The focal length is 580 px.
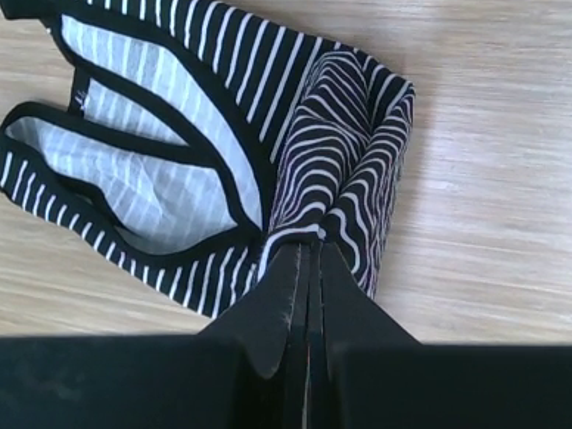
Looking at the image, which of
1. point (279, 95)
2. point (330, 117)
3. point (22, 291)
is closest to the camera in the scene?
point (330, 117)

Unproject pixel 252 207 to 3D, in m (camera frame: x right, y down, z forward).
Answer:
(-0.018, -0.005, 0.331)

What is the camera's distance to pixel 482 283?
31.8 cm

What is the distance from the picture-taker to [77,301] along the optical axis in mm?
422

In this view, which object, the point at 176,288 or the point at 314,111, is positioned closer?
the point at 314,111

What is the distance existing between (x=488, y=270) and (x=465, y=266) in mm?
13

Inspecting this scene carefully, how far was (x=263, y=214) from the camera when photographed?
1.083ft

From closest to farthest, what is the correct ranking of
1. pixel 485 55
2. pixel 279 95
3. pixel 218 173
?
1. pixel 485 55
2. pixel 279 95
3. pixel 218 173

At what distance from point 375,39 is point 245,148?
0.091 m

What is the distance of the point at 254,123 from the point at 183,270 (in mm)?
106

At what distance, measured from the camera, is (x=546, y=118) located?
0.271 m

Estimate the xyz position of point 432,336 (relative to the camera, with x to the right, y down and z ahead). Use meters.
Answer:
(0.087, 0.072, 0.342)

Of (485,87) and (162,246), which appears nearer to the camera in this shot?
(485,87)

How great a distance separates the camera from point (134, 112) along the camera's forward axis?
1.108ft

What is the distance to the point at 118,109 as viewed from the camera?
34.1 cm

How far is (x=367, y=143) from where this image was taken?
0.243 meters

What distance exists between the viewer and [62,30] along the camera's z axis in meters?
0.330

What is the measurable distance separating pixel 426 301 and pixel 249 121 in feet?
0.472

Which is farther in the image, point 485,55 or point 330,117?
point 485,55

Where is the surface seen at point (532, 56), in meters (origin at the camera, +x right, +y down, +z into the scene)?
(0.117, -0.075, 0.262)

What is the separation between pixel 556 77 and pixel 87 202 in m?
0.279

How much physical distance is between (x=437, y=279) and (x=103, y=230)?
20.6 cm

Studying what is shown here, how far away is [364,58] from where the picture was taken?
0.279m
